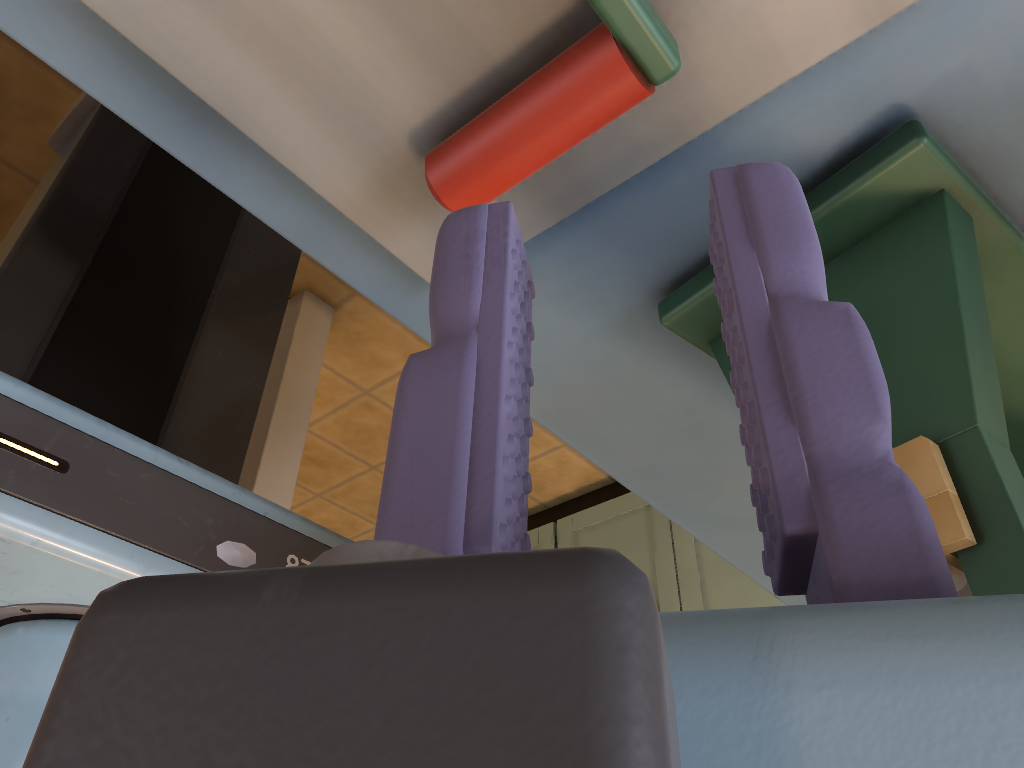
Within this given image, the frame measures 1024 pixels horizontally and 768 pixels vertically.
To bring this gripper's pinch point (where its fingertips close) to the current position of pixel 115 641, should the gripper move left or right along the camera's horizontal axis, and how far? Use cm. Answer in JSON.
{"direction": "left", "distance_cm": 2.3}

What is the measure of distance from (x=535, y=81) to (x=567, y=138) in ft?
0.055

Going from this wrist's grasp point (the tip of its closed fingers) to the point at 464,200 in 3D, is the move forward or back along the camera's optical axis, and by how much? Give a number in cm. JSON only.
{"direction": "forward", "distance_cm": 10.7}

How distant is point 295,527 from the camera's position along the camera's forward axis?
0.498 metres

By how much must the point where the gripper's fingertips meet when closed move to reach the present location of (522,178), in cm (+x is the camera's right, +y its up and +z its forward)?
(0.1, 3.7, 10.4)

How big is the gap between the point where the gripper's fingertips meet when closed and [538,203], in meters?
0.140

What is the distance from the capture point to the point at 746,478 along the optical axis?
397 mm

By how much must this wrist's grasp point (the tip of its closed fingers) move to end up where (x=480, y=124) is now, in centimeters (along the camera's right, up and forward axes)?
(-1.1, 5.0, 9.7)

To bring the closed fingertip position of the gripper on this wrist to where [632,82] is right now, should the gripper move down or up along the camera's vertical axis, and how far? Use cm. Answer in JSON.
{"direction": "up", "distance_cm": 5.4}

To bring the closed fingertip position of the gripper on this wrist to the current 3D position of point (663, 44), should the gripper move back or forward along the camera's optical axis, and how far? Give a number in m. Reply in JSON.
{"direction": "forward", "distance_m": 0.075}

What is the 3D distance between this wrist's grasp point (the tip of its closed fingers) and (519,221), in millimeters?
144

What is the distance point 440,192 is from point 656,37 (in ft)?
0.234

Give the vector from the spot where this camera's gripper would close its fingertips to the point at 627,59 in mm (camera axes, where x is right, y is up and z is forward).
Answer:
(27, 59, 78)

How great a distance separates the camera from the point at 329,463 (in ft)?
6.622

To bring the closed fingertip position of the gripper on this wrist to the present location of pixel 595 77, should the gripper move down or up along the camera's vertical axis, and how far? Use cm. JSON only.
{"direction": "up", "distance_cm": 5.5}

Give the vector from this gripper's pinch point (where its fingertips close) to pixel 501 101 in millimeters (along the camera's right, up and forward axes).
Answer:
(-5, 55, 95)

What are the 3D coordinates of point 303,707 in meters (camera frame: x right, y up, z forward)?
(-0.010, -0.015, 0.036)

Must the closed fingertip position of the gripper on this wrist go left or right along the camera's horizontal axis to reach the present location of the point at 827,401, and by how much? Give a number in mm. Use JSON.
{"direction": "right", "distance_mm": 30}

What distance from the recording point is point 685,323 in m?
0.285
